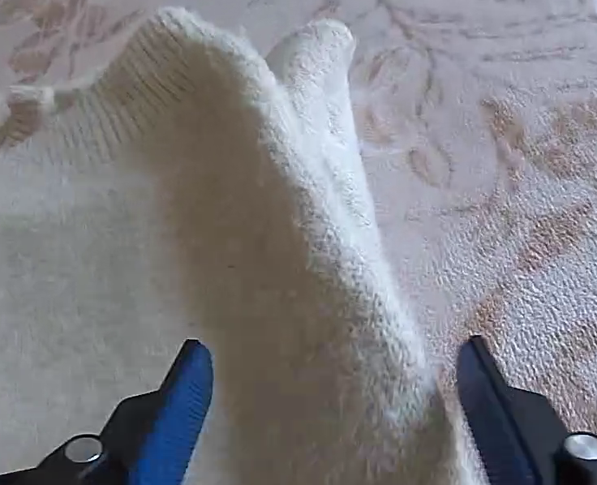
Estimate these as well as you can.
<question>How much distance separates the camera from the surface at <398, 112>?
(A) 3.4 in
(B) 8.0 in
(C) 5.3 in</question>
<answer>(B)</answer>
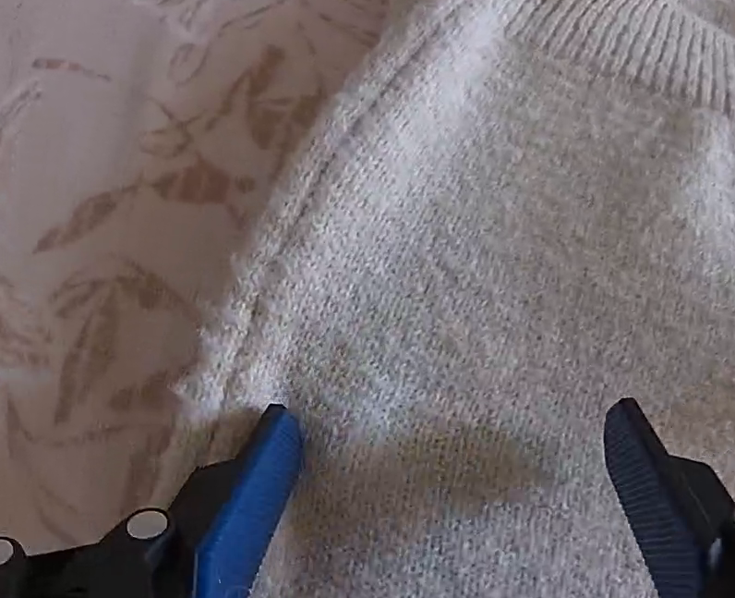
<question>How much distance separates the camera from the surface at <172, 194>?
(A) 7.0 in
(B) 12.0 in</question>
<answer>(A)</answer>
